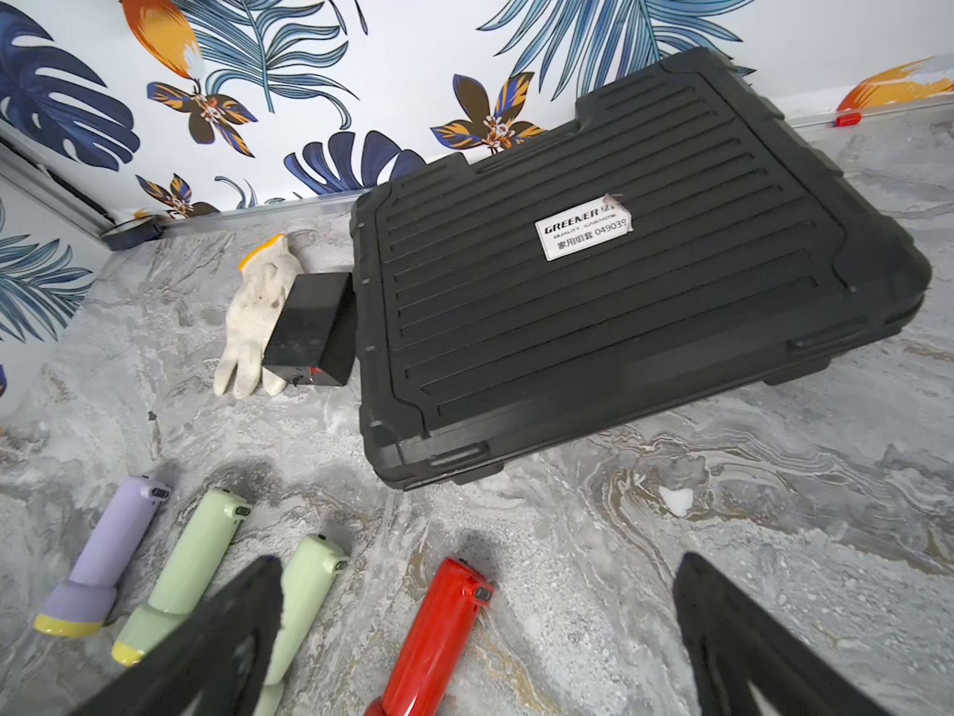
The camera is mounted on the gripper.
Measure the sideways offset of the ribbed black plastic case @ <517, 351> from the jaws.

22 millimeters right.

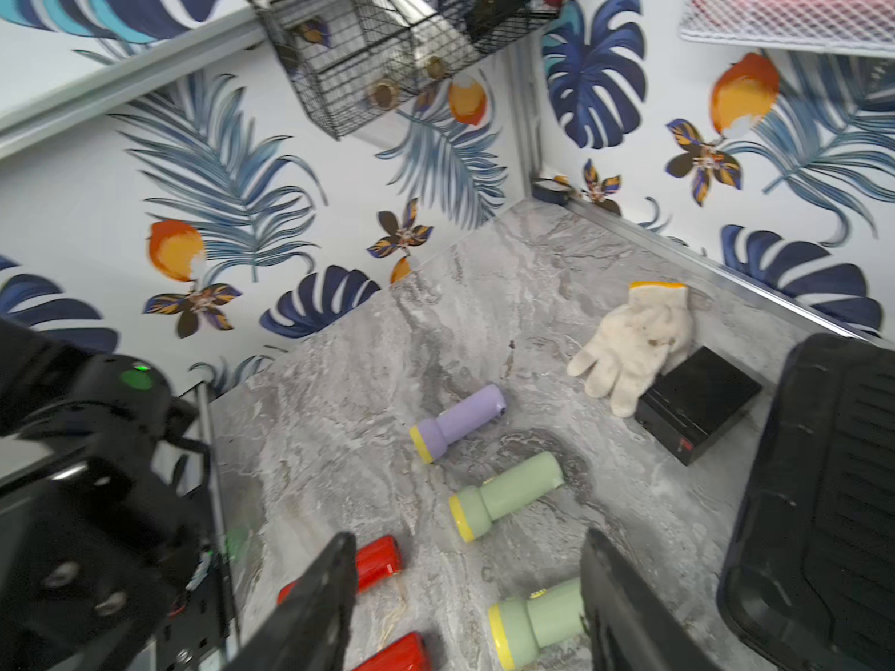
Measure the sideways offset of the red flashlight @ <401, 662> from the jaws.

61 millimeters left.

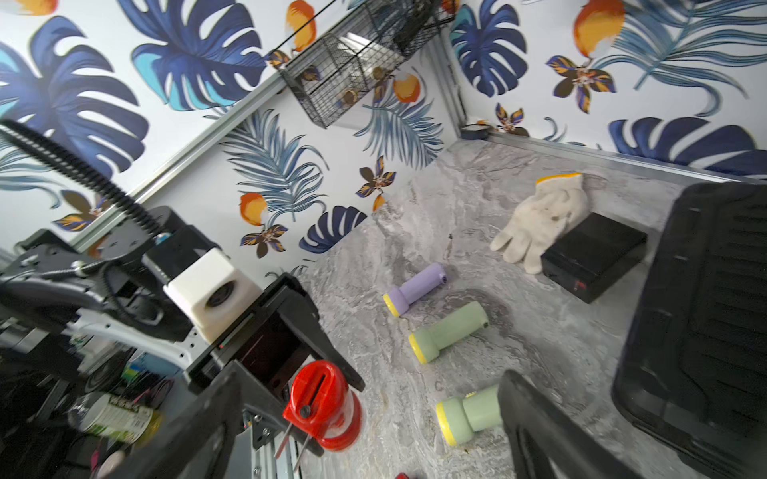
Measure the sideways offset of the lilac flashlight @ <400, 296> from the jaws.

50 millimeters right.

